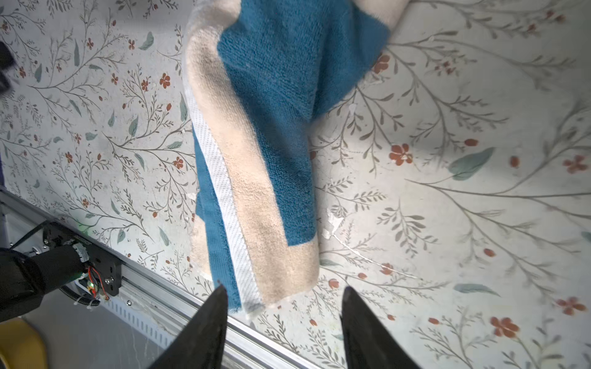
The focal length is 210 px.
Input: How far is the spot at pixel (319, 143) from the spot at pixel (517, 135)? In cm, please. Just the number.
Output: 14.9
Input: The spot at pixel (316, 52) nearer to the lens than the spot at pixel (288, 277)? (Y/N)
Output: Y.
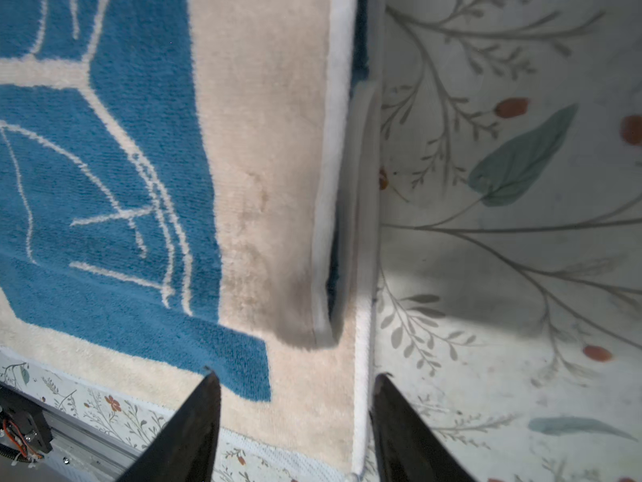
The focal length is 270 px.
Input: How far is the spot at pixel (138, 335) from the spot at pixel (552, 174)? In cm, please. Just the number.
Output: 21.4
Input: The spot at pixel (260, 227) nearer to the lens than the spot at pixel (180, 422)? (Y/N)
Output: N.
